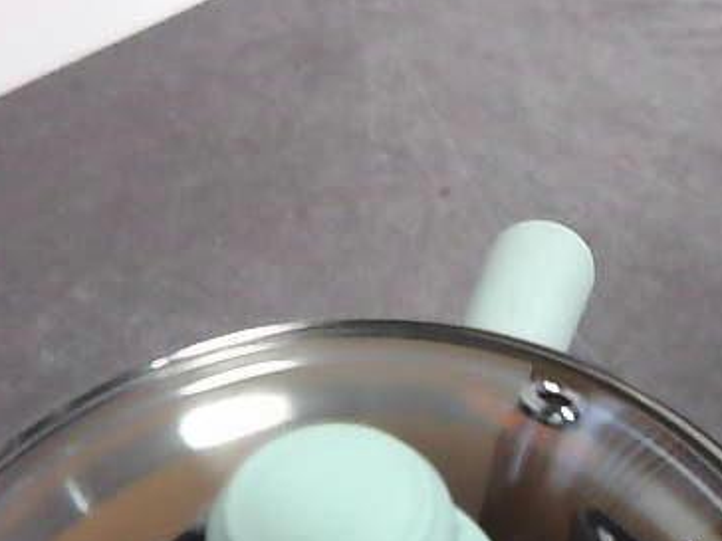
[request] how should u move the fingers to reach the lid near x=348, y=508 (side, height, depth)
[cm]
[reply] Left by 0.6 cm, up by 1.5 cm and back by 2.3 cm.
